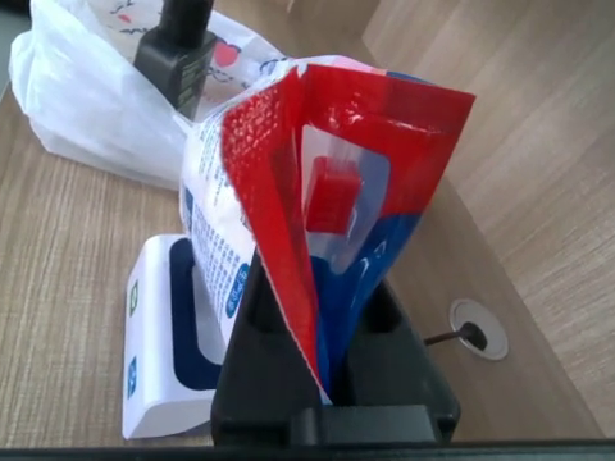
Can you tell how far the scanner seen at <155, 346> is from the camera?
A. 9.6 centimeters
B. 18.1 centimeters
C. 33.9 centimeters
B.
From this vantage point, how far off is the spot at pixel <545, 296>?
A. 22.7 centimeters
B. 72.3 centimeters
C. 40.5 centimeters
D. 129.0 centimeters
C.
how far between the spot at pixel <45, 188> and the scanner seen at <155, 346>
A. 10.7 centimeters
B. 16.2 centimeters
B.
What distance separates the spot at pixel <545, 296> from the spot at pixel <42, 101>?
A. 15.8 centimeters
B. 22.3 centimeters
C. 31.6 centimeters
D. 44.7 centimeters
D.
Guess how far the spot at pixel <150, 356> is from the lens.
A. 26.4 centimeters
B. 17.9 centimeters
B.
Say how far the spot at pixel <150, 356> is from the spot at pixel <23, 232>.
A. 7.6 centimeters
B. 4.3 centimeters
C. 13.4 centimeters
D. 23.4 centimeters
C.
